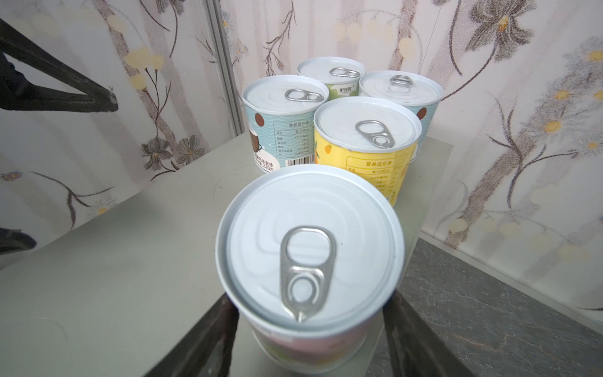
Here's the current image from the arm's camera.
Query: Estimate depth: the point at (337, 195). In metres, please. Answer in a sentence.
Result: In camera coordinates, the point at (337, 195) has a depth of 0.103 m.
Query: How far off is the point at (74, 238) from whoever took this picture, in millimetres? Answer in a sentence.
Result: In this image, the depth of the point at (74, 238) is roughly 155 mm.
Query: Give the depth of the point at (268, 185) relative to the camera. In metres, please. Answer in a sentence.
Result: The camera is separated from the point at (268, 185) by 0.108 m.
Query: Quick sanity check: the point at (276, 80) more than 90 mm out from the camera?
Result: yes
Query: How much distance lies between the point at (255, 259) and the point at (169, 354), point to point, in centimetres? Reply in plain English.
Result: Straight-line distance, the point at (255, 259) to the point at (169, 354): 3.4 cm.
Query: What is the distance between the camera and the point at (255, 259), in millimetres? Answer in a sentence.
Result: From the lens, the point at (255, 259) is about 82 mm away.
